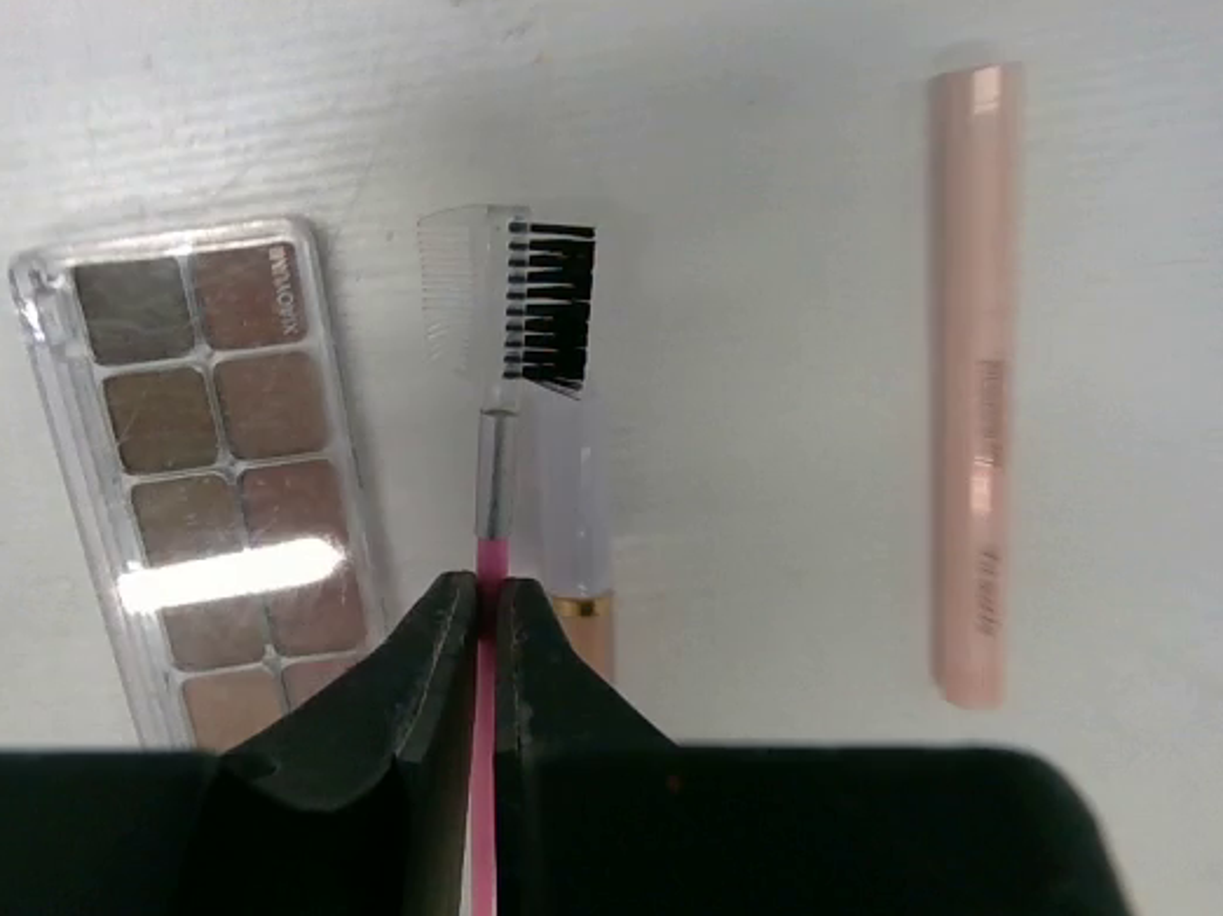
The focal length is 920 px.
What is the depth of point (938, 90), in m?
0.168
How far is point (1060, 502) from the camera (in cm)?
19.6
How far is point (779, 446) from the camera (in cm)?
18.7
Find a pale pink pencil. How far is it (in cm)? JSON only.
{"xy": [973, 101], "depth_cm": 16.6}
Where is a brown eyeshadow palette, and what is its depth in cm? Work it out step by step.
Pixel: (183, 357)
Opposite edges: (77, 509), (353, 457)
Apparent span = √((353 - 77)² + (509 - 457)²) = 281 px
Actual span ≈ 5.5 cm
Distance from the camera = focal length × actual span / apparent span = 920 × 5.5 / 281 = 18.0 cm
